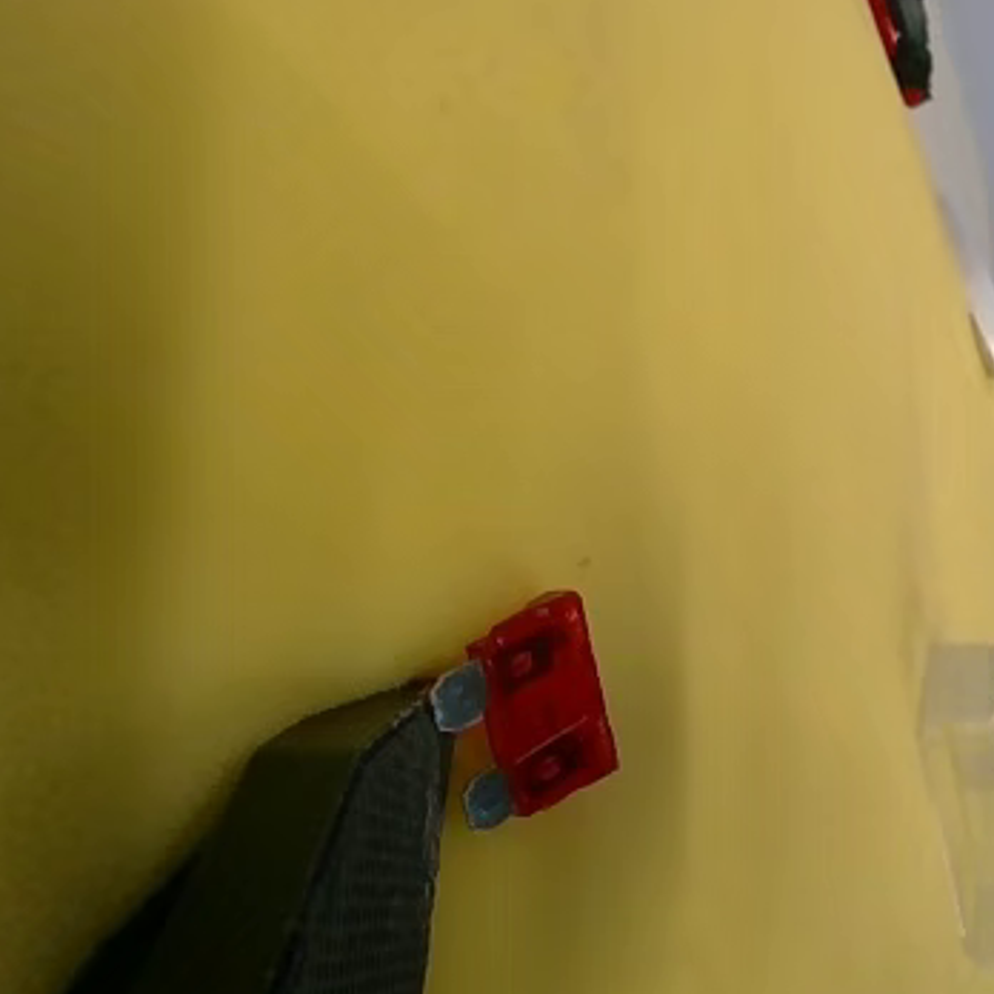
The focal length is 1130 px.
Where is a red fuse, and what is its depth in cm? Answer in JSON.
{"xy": [546, 701], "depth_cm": 11.0}
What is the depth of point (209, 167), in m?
0.087
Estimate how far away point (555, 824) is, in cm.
12.1
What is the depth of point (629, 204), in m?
0.161
